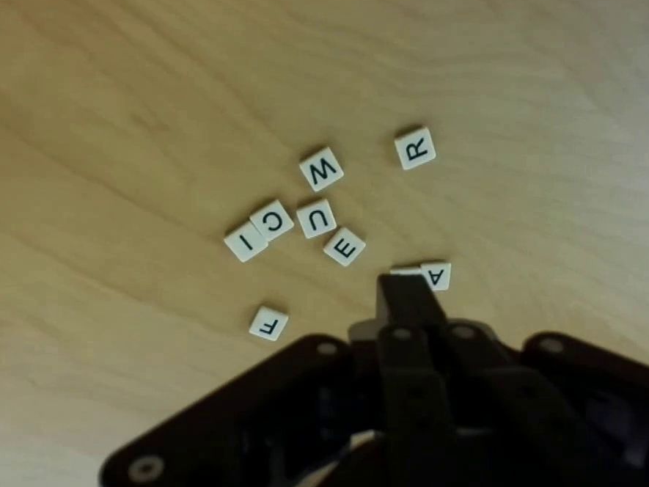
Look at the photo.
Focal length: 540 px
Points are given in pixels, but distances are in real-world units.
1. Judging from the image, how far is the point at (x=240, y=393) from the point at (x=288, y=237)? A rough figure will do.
205mm
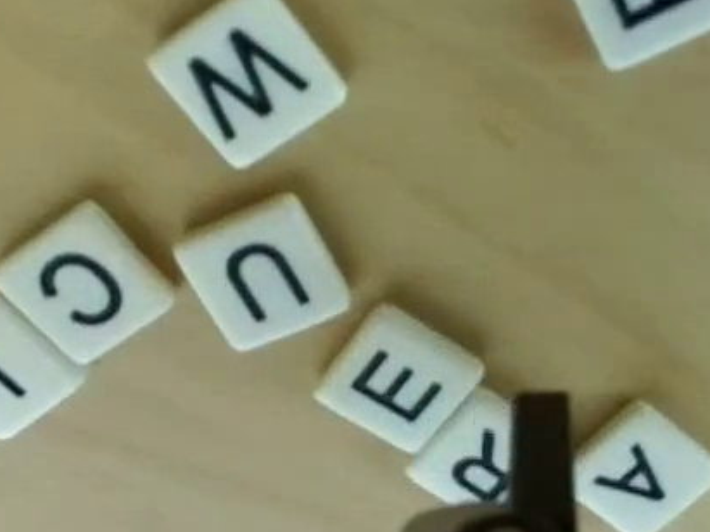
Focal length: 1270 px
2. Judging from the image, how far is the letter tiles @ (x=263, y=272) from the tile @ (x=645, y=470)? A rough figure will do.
65mm
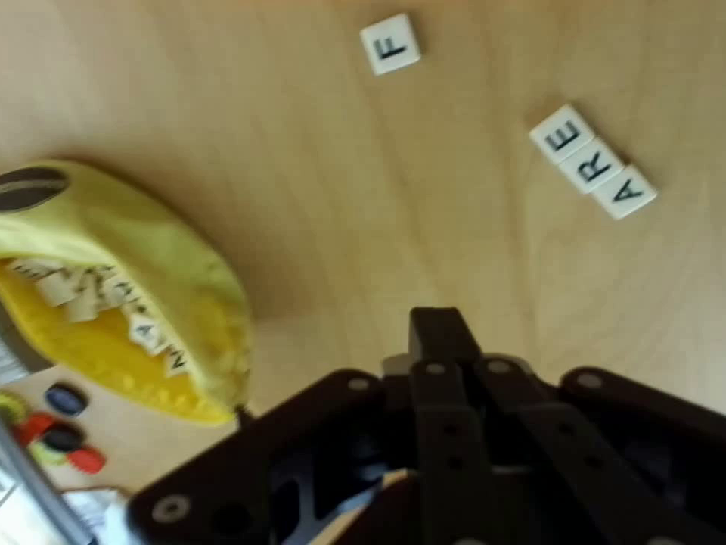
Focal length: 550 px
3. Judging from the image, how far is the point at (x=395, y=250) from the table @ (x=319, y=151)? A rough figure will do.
61mm
